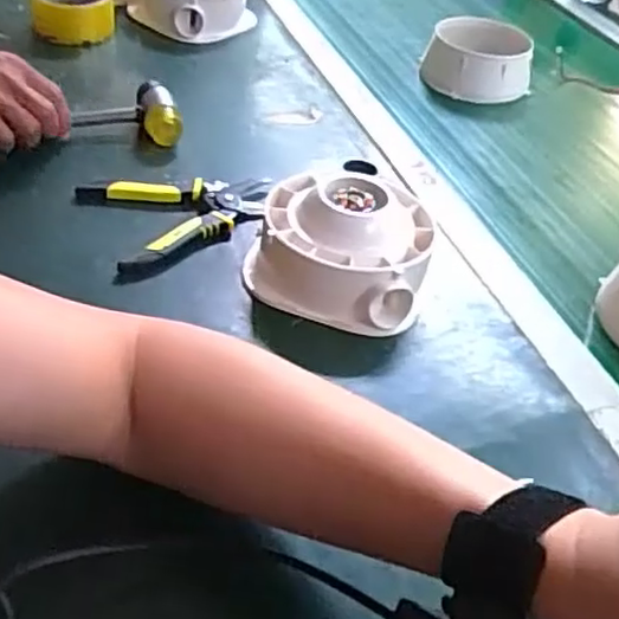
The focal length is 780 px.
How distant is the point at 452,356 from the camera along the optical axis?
0.55 metres

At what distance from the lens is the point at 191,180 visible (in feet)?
2.13

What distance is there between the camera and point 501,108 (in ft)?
2.88

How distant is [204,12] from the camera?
0.88 metres

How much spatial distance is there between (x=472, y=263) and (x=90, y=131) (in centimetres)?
35.8

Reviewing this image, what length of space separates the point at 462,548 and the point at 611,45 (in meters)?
0.94

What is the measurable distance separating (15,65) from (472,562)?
1.776 ft

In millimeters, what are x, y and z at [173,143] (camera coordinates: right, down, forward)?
(-126, -154, 715)

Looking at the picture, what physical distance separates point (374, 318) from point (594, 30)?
2.513 ft

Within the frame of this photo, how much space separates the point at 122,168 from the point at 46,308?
0.34 metres

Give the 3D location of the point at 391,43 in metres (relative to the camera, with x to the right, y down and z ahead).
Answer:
(0.104, -0.340, 0.996)

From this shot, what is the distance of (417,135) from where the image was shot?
0.80 m

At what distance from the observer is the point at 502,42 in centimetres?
90.4

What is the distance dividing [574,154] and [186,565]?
0.61 m

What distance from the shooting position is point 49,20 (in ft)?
2.73

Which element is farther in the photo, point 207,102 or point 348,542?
point 207,102

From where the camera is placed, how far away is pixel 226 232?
0.62 metres

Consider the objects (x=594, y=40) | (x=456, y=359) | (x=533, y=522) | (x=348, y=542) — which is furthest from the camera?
(x=594, y=40)

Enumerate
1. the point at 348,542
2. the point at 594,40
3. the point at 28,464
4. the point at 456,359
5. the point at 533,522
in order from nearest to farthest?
the point at 533,522, the point at 348,542, the point at 28,464, the point at 456,359, the point at 594,40

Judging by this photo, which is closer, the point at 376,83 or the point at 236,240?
the point at 236,240

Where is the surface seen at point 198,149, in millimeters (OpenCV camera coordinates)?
(-104, -149, 719)

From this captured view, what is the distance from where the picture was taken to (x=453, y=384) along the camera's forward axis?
0.54 meters

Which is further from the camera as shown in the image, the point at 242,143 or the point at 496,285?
the point at 242,143
